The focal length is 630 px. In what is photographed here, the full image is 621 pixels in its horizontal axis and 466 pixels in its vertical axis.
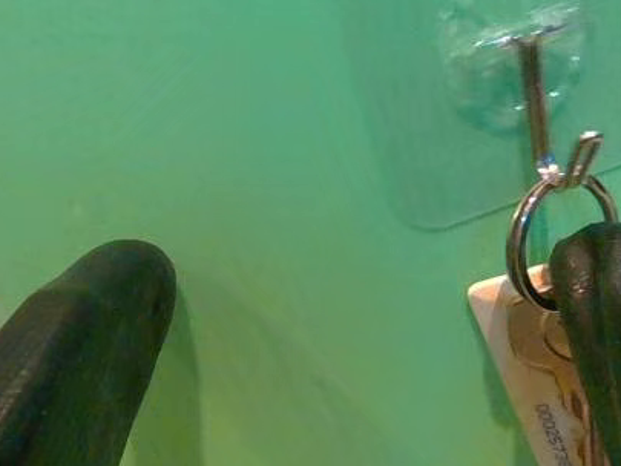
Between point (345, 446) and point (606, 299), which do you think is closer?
point (606, 299)

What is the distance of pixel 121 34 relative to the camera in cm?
9.8

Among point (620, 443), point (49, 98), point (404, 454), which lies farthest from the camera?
point (404, 454)

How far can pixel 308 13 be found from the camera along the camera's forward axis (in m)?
0.098

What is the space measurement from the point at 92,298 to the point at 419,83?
0.060 meters

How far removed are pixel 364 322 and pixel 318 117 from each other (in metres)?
0.038

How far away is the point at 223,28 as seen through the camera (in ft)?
0.323

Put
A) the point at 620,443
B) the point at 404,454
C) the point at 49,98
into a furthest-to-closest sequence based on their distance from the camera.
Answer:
the point at 404,454, the point at 49,98, the point at 620,443

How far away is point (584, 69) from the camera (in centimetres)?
10.1

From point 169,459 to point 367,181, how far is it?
66 millimetres

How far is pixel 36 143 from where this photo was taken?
10.3 cm

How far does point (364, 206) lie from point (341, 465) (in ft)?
0.174

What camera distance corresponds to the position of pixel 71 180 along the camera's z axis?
10.5 centimetres

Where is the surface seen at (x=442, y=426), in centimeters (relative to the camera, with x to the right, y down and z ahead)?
(2.6, 3.8, 12.2)

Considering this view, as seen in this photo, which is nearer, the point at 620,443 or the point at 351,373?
the point at 620,443

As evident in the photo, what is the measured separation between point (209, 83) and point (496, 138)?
0.049 m

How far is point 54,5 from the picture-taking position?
96mm

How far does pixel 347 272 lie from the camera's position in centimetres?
11.2

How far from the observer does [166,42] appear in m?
0.099

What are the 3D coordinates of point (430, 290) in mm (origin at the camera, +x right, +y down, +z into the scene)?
(22, 10, 113)

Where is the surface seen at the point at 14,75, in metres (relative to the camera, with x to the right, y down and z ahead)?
(-0.047, -0.025, 0.099)
